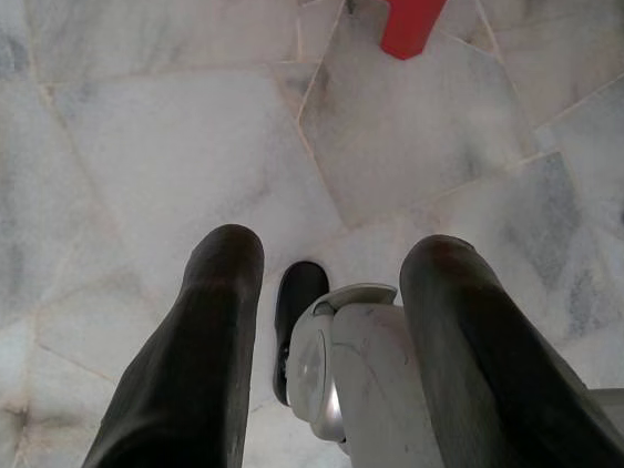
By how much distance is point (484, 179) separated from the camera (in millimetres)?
666

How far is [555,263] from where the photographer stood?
675 mm

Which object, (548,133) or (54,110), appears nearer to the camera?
(54,110)

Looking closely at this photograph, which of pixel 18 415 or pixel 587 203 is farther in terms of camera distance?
pixel 587 203

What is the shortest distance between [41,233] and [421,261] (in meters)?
0.647

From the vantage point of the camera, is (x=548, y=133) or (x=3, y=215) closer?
(x=3, y=215)

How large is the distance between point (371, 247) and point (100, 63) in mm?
461

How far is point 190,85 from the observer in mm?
630

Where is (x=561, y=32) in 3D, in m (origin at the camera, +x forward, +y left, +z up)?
(0.683, -0.374, 0.302)

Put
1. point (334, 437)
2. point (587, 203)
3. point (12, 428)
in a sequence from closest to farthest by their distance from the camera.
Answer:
1. point (334, 437)
2. point (12, 428)
3. point (587, 203)

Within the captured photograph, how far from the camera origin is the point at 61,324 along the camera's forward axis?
2.001ft

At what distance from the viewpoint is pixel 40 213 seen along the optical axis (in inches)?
24.04

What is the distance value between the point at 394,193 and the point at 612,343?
0.402 m

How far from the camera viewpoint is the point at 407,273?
0.107 meters

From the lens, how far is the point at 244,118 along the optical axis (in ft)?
2.085

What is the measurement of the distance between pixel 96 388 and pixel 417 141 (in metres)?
0.573

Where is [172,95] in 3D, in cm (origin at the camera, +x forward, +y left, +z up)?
(62.8, 19.6, 19.4)

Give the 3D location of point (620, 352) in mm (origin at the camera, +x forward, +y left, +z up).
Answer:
(681, -463, -178)

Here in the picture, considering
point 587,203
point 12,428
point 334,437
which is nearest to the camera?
point 334,437

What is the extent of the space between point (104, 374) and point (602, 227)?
75.6 centimetres

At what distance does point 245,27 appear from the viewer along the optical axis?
63.8cm

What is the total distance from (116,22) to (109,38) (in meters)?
0.025

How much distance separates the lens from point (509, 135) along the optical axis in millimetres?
671
